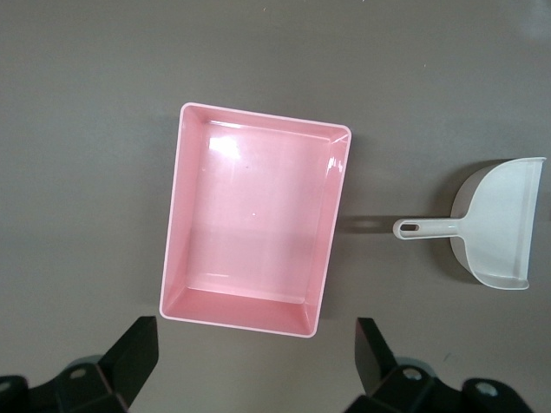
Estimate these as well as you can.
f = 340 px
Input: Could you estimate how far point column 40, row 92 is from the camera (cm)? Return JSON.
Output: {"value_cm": 55.6}
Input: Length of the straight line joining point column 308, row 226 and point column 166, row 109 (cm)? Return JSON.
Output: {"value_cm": 31.2}
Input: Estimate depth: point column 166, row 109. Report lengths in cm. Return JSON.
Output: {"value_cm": 56.2}
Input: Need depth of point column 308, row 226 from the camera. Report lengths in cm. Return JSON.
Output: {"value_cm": 59.1}
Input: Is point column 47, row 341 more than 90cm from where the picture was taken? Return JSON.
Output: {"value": false}
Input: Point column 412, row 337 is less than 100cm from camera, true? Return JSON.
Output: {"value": true}
